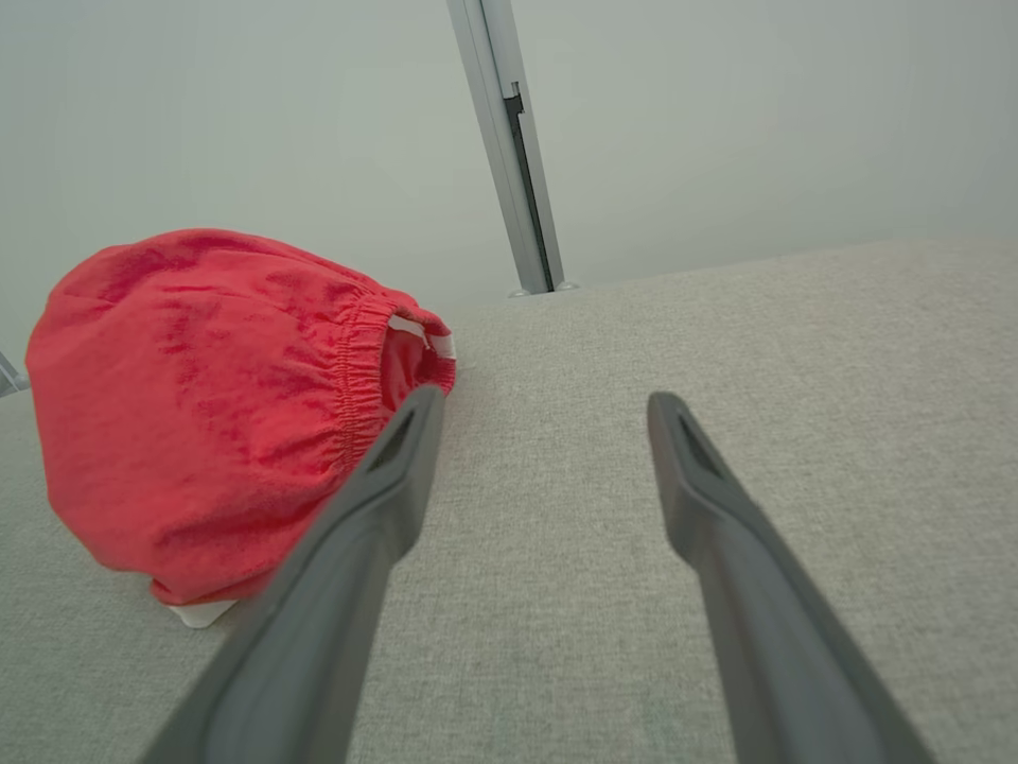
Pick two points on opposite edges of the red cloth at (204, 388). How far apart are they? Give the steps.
Physical span: about 14.4 cm
Edges: (71, 529), (326, 260)
Span in the image = sqrt((326 - 71)^2 + (529 - 260)^2) = 371 px
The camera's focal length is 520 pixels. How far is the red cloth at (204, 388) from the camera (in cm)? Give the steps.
Distance from the camera = focal length * physical span / span in the image = 520 * 14.4 / 371 = 20.2 cm
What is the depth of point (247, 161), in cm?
68.3
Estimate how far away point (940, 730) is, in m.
0.139
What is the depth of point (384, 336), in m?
0.236
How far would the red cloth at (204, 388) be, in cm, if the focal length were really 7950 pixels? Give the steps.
Distance from the camera = focal length * physical span / span in the image = 7950 * 14.4 / 371 = 308.6 cm
